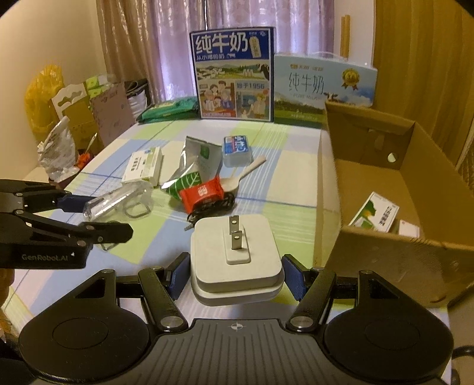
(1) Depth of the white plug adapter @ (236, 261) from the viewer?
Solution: around 0.121m
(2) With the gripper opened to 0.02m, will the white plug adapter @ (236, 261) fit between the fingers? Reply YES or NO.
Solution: NO
